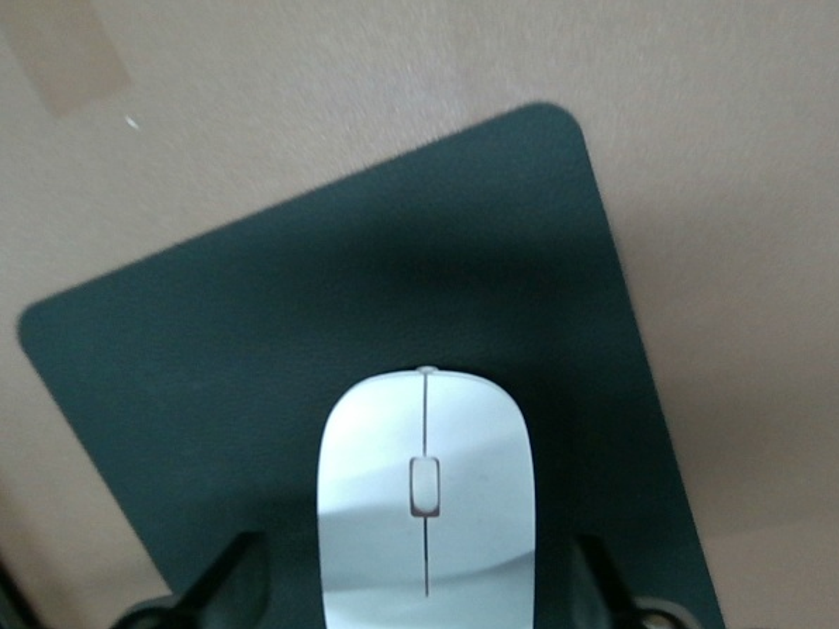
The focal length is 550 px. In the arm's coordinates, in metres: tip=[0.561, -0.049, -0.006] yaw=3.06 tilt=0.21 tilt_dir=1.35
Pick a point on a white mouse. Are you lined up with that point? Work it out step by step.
White mouse: at (424, 508)
Going straight down, the gripper lands at: (420, 550)
Gap right in the picture ≈ 0.002 m
Gap up in the picture ≈ 0.023 m
Picture right, in the arm's axes = (cos(yaw), sin(yaw)) = (cos(3.06), sin(3.06)) = (-0.997, 0.082)
Picture up, in the arm's axes = (-sin(yaw), cos(yaw)) = (-0.082, -0.997)
Move = gap right × picture right + gap up × picture up = 0.002 × (-0.997, 0.082) + 0.023 × (-0.082, -0.997) = (-0.004, -0.023) m
Target = tip + move = (0.561, -0.049) + (-0.004, -0.023) = (0.557, -0.072) m
Distance to move = √((-0.004)² + (-0.023)²) = 0.023 m
Lined up (within 0.02 m)? 0.023 ≥ 0.02, so no
